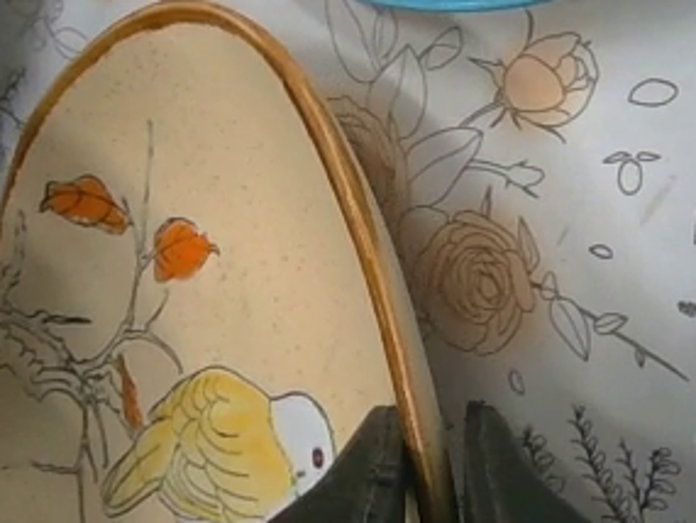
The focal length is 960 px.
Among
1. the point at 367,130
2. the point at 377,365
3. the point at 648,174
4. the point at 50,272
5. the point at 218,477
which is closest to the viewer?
the point at 648,174

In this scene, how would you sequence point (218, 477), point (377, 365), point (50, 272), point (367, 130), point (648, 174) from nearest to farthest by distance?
point (648, 174) → point (377, 365) → point (367, 130) → point (218, 477) → point (50, 272)

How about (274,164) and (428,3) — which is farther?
(274,164)

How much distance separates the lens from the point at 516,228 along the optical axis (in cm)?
17.2

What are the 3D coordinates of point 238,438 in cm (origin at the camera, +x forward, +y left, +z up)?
(21.3, 2.4, -3.9)

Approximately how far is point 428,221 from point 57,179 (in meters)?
0.103

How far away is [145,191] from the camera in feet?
0.739

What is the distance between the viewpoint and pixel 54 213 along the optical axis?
9.78 inches

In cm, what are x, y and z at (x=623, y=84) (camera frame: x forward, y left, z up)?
(15.6, -4.6, 2.9)

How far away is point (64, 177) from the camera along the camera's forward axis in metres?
0.240

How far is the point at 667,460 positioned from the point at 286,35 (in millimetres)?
122

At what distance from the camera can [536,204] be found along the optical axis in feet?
0.554

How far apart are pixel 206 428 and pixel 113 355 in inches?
1.51

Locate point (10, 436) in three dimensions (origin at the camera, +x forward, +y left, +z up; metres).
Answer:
(0.267, 0.090, -0.047)

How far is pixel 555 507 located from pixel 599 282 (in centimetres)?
7.0

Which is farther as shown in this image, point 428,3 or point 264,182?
point 264,182

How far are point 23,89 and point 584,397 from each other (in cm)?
20.5

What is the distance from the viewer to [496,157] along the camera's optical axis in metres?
0.175

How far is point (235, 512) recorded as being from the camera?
0.214 m

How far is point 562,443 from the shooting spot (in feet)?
0.547

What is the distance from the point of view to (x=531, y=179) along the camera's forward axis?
170mm

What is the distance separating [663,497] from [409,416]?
5.2cm

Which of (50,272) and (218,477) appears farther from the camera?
(50,272)
